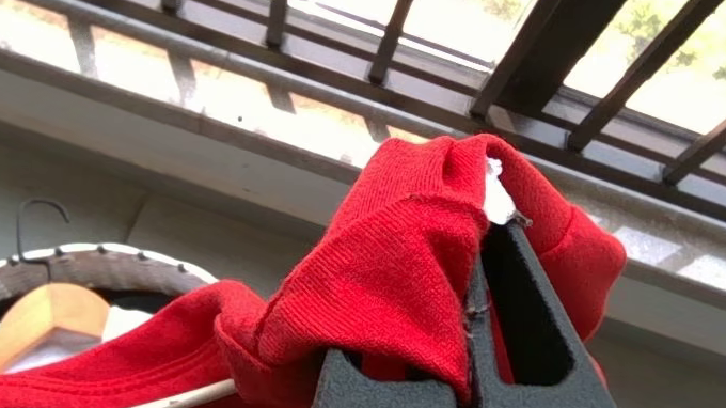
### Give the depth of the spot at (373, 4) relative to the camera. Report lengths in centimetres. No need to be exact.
It's about 85 centimetres away.

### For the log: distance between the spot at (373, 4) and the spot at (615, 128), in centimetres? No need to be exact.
About 35 centimetres, straight-line.

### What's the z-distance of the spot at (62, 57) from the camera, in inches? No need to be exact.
The depth is 33 inches.

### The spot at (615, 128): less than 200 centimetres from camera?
Yep.

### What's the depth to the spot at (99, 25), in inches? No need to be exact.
34 inches from the camera.

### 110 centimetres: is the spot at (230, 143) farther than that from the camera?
Nope.

